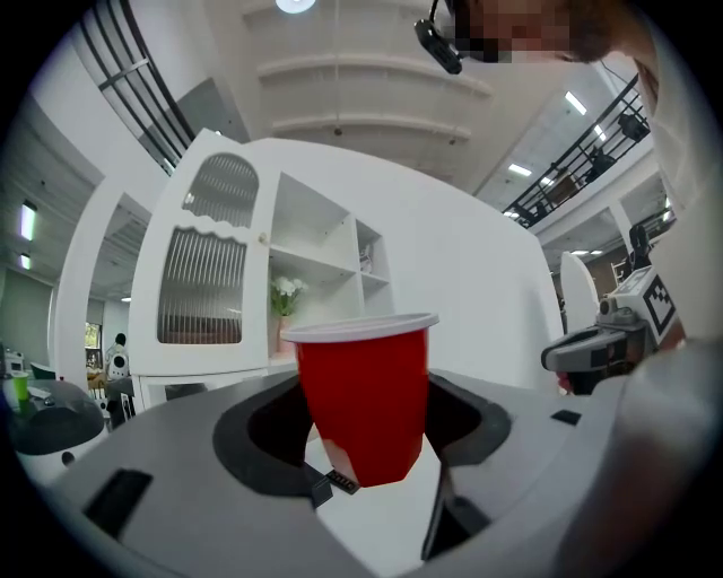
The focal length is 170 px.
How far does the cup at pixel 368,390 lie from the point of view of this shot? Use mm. 49 millimeters
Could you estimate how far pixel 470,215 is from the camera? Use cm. 143.3 centimeters
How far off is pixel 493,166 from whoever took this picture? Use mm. 3333 millimeters
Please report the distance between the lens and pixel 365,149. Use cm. 349.9 centimeters
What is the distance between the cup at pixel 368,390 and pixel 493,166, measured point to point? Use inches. 229.0 inches
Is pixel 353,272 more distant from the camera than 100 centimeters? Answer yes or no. No
